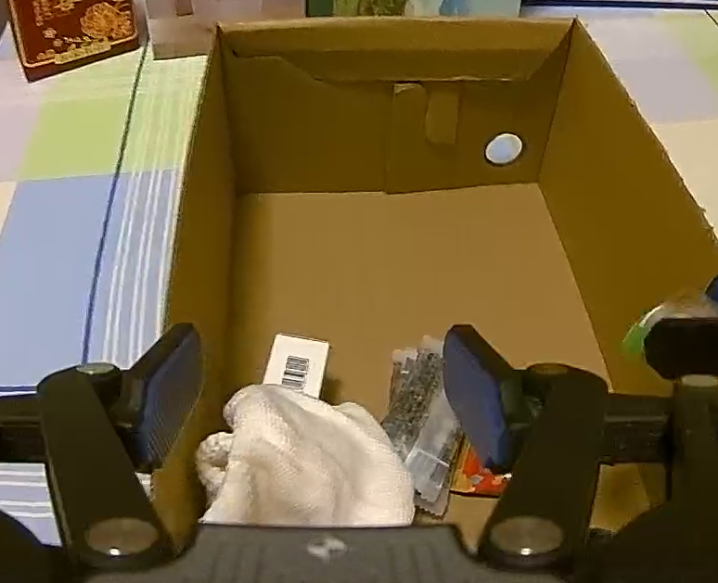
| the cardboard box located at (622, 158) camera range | 331mm |
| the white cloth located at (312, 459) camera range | 236mm |
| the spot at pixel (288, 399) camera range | 269mm |
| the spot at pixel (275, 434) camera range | 231mm |
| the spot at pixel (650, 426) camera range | 92mm |
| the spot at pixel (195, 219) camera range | 289mm |
